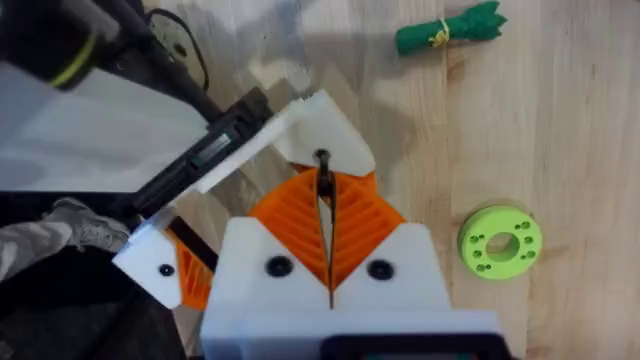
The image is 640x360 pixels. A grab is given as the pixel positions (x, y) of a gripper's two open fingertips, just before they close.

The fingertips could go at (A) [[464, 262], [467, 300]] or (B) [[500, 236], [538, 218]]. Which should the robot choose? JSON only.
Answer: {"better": "B", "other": "finger_hits_object"}

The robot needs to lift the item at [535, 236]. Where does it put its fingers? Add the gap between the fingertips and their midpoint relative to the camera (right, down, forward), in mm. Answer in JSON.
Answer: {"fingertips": [[499, 236], [524, 203]], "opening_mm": 46, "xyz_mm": [213, 53, 416]}

